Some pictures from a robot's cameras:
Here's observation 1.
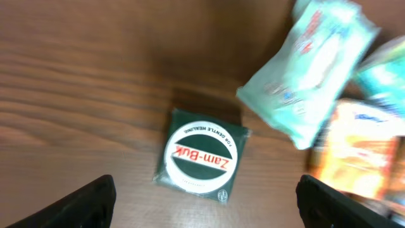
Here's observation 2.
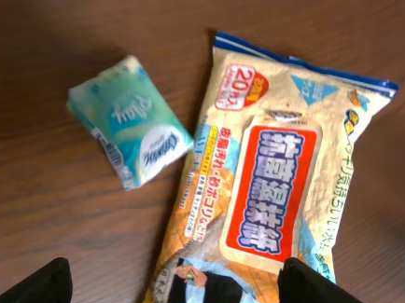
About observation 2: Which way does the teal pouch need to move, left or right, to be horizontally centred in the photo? right
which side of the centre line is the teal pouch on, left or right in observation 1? right
